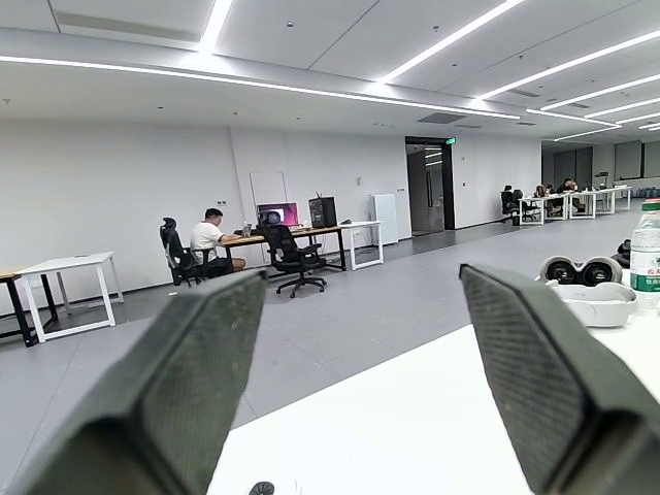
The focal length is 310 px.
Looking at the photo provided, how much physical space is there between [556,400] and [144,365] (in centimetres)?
7.7

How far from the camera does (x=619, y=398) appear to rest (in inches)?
1.90

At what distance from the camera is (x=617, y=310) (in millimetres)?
575

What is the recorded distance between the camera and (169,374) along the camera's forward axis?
60 mm

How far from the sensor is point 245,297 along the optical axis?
8.3 cm

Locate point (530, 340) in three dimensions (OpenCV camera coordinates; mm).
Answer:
(37, 16, 63)

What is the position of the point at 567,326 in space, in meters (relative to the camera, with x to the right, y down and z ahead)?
(0.042, 0.012, 0.060)

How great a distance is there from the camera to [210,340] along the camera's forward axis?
0.229 ft

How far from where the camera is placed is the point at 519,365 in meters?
0.07

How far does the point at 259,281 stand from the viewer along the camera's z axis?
0.294 ft

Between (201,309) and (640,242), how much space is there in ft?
2.96

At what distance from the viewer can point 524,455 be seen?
0.225ft

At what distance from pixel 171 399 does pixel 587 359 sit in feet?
0.25

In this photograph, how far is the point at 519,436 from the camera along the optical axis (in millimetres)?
70

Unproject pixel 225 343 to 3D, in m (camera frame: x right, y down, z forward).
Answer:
(-0.029, 0.019, 0.075)

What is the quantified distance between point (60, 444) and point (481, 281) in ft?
0.30

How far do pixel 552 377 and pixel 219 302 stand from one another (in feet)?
0.23
